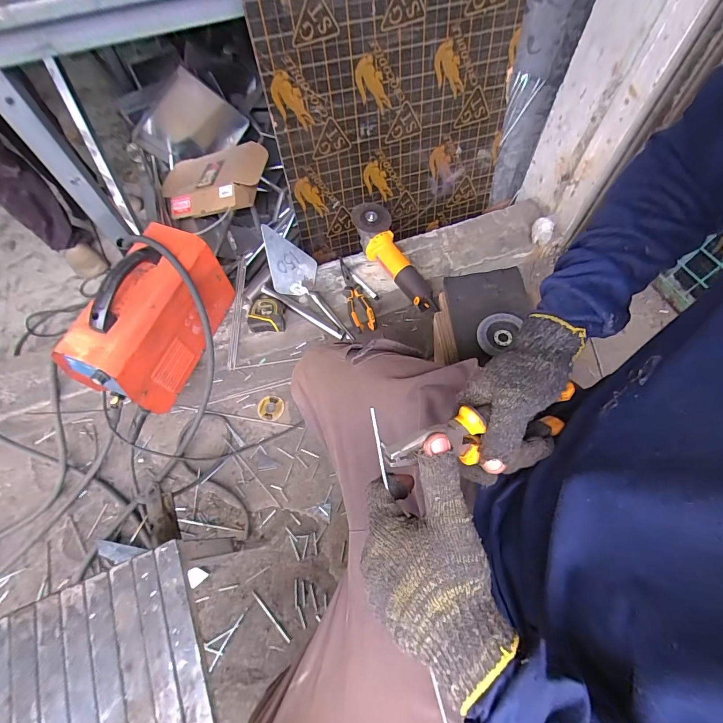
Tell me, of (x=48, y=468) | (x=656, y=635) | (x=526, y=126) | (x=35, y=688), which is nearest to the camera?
(x=656, y=635)

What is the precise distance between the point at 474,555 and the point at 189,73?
4.881 feet

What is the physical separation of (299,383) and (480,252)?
630 mm

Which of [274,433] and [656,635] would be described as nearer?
[656,635]

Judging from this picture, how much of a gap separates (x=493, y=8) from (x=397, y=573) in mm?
994

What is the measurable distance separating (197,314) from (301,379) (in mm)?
330

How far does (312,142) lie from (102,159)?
61.9cm

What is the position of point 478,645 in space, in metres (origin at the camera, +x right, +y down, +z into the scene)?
(0.072, 0.176, 0.231)

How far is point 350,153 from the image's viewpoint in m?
0.85

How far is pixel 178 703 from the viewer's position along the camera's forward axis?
359 millimetres

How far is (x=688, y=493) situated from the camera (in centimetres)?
19.0

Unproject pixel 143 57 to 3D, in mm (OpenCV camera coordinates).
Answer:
(-785, -1092, 1343)

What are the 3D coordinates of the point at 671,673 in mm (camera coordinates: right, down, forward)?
(162, 163, 195)

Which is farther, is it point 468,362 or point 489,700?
point 468,362

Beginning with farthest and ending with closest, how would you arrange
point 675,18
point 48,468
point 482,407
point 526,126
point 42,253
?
point 42,253 → point 526,126 → point 48,468 → point 675,18 → point 482,407

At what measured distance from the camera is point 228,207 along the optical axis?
3.826 feet

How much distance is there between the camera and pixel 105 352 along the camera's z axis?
0.63 metres

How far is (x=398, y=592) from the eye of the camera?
262 mm

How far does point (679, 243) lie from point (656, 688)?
313mm

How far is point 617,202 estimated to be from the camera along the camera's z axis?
33.0cm

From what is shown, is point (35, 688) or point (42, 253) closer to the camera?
point (35, 688)

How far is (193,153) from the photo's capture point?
1.38 metres

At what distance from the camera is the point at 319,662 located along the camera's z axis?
0.42 m
